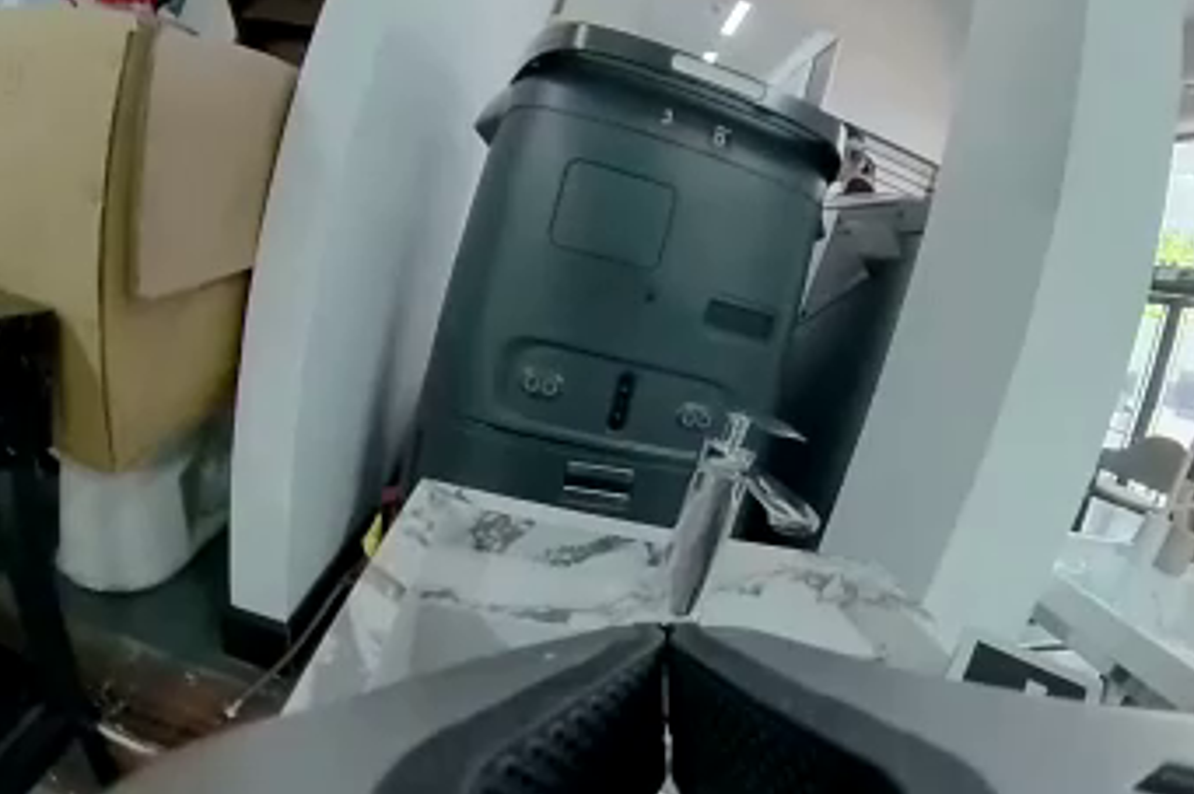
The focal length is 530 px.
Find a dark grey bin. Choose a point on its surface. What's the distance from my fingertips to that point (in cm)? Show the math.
Where the fingertips would meet: at (697, 611), depth ≈ 11.0 cm
Dark grey bin: at (646, 288), depth ≈ 72.9 cm
Ahead = object depth − fingertip depth = 72.9 − 11.0 = 61.9 cm
Right of the fingertips ≈ -2.9 cm
Down from the fingertips ≈ -16.5 cm
Total distance = √(ahead² + right² + down²) = √(61.9² + (-2.9)² + (-16.5)²) = 64.1 cm
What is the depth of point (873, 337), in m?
1.01
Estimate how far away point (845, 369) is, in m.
1.06
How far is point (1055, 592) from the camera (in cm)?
60.8
